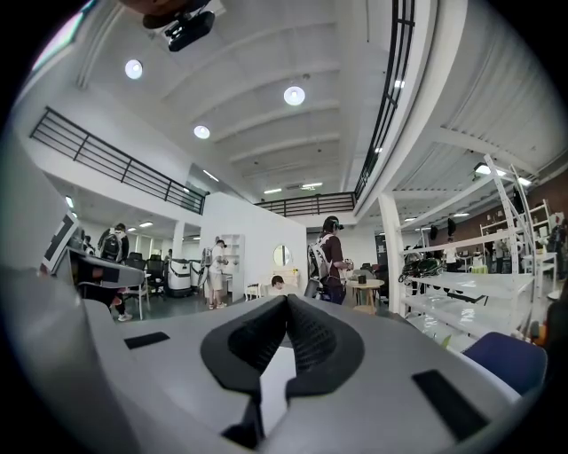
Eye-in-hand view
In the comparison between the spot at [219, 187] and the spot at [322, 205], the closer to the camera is the spot at [322, 205].
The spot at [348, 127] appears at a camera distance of 4.12 m.
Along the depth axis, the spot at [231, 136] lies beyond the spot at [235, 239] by 0.85 m.
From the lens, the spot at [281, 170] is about 7.40 m away.
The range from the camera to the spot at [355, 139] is 4.11 m.
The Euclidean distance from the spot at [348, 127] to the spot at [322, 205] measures 3.28 m.
